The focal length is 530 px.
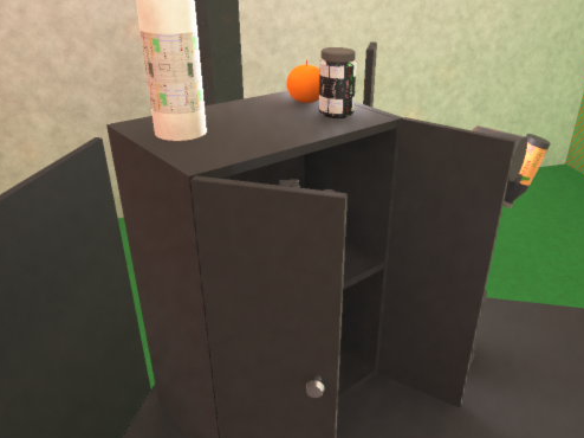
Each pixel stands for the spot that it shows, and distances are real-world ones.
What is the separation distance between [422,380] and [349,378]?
0.163 meters

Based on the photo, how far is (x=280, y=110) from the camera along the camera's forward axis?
0.949m

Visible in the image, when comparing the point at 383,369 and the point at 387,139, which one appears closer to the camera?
the point at 387,139

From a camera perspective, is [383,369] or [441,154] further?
[383,369]

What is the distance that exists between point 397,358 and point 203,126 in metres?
0.659

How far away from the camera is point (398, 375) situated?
1163mm

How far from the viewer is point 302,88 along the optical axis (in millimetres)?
952

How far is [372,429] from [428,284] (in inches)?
12.69

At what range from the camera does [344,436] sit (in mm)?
1052

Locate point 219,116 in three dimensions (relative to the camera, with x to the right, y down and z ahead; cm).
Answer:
(-12.0, -17.2, 91.5)

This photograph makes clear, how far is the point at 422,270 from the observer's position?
39.93 inches

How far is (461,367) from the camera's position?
1053 millimetres

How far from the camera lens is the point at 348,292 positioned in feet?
3.876

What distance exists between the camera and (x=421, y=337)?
3.553 ft

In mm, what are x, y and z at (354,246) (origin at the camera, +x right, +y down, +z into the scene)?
(132, 59, 1104)

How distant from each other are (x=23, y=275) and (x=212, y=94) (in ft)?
4.820
